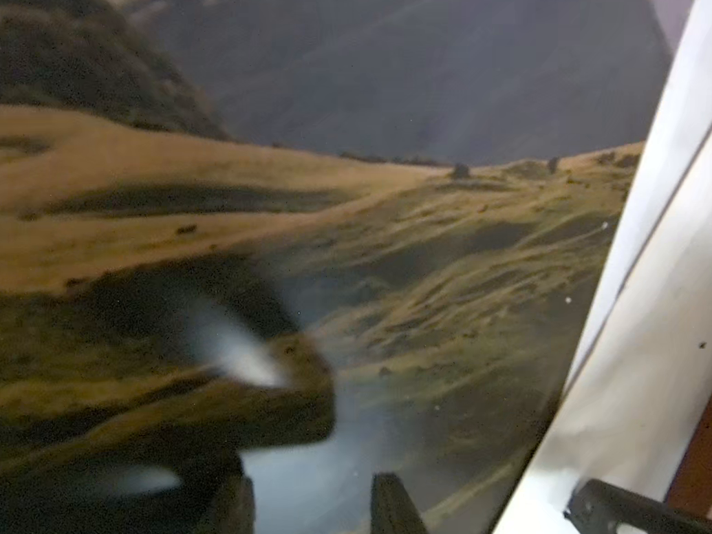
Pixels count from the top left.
Question: In this picture, how far from the camera is pixel 274,87? [mm] Answer in JSON.
Answer: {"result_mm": 75}

Question: In this picture, how far from the camera is pixel 45,25? [mm] Answer in JSON.
Answer: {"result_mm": 56}

Question: In this picture, how far from the camera is pixel 395,38? [mm] Answer in JSON.
Answer: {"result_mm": 84}

Question: In this picture, how far from the camera is pixel 40,343? [mm] Answer in JSON.
Answer: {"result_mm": 68}

Question: In this picture, how far from the camera is pixel 389,177? [mm] Answer in JSON.
Answer: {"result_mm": 93}

